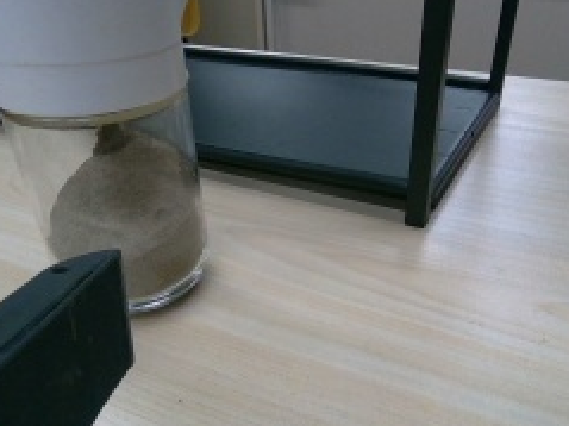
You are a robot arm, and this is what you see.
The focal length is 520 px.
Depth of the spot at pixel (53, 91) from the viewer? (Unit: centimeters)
20.4 cm
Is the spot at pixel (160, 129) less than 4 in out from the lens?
no
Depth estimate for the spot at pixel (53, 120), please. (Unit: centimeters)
21.0 cm
